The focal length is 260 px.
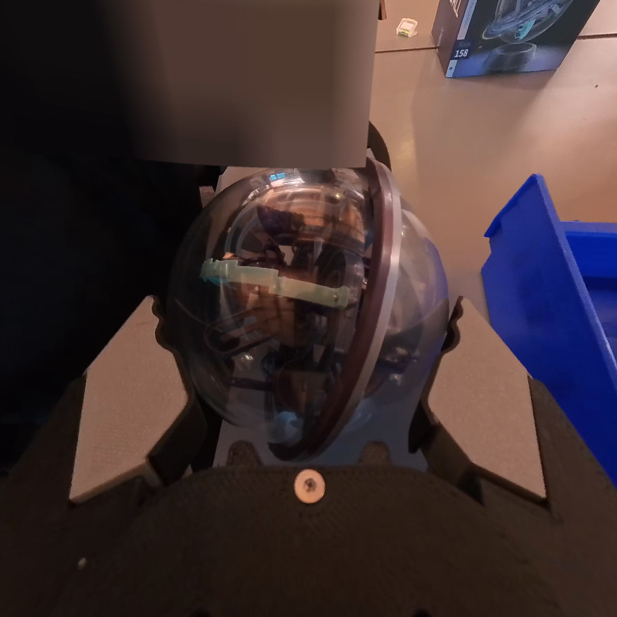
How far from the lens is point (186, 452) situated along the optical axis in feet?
0.221

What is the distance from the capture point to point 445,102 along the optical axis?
0.399 meters

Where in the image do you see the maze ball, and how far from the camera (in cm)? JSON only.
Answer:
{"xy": [283, 317], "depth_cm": 9.7}

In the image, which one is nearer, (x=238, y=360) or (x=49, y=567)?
(x=49, y=567)

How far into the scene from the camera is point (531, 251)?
0.577ft

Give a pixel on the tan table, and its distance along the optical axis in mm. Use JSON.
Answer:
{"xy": [467, 150], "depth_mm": 343}

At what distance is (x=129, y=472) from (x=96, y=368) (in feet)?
0.132

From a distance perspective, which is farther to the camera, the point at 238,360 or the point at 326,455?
the point at 326,455

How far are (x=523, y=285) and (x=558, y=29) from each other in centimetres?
47.6

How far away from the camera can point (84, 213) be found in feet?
0.700

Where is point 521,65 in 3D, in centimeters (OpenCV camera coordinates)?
(33.6, -38.4, 40.9)

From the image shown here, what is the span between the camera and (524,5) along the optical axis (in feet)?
1.160

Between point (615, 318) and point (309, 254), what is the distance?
29.4 cm

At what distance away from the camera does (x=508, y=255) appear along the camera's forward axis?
20.6cm

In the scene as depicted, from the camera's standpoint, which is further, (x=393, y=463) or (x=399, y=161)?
(x=399, y=161)

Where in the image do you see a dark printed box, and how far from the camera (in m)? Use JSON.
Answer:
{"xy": [500, 36], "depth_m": 0.382}

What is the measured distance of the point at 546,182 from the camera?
1.002ft

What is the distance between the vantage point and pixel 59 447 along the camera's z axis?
0.195 feet

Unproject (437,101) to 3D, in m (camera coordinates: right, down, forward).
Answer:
(0.199, -0.320, 0.401)

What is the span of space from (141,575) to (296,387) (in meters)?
0.064
